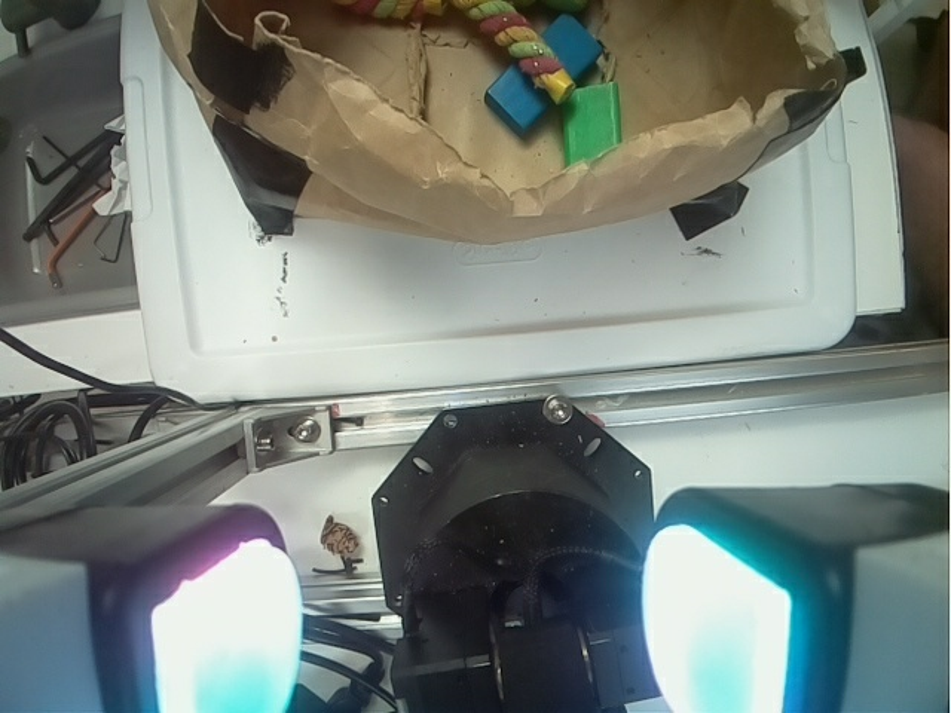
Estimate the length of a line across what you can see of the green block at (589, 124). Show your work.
Actual span: about 3.0 cm
Opposite edges: (563, 126), (620, 122)
Span in the image = sqrt((620 - 563)^2 + (126 - 122)^2) = 57 px
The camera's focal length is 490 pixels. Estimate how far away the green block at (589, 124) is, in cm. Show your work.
Distance = focal length * actual span / span in the image = 490 * 3.0 / 57 = 25.8 cm
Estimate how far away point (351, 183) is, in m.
0.169
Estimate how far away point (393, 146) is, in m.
0.154
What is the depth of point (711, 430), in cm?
27.2
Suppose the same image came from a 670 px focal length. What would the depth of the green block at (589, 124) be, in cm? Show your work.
Distance = focal length * actual span / span in the image = 670 * 3.0 / 57 = 35.3 cm
